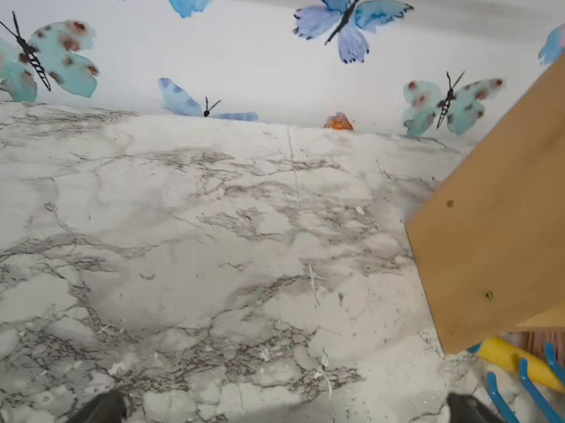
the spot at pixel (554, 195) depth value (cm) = 25
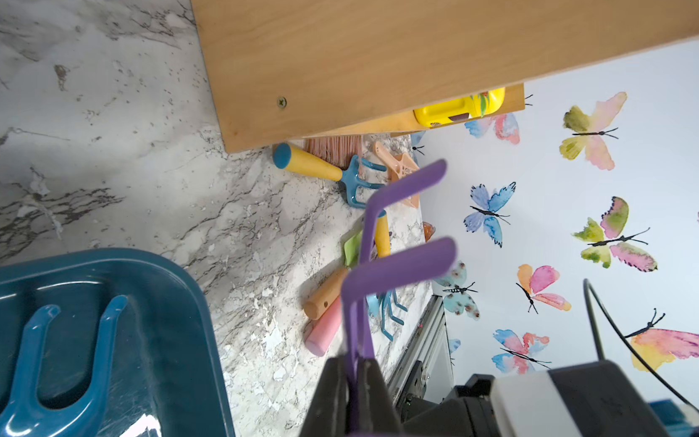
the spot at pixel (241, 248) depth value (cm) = 26
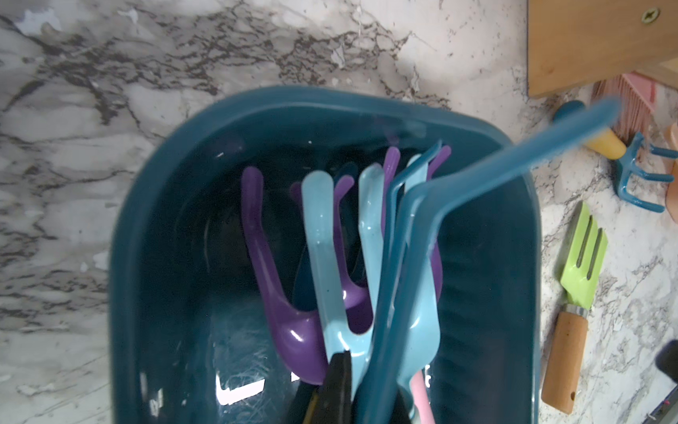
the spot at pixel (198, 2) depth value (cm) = 13
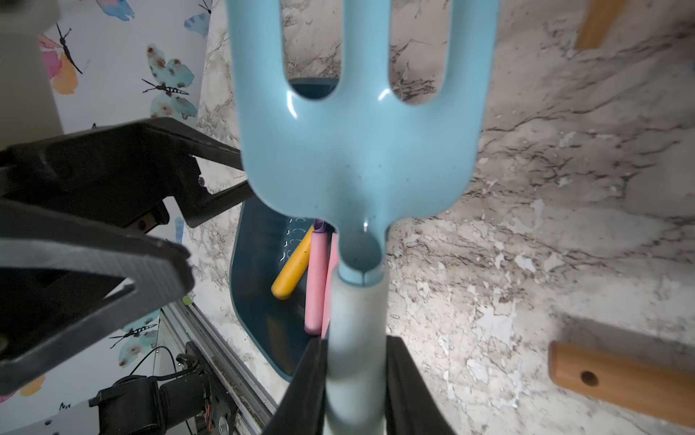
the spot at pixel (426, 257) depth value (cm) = 21
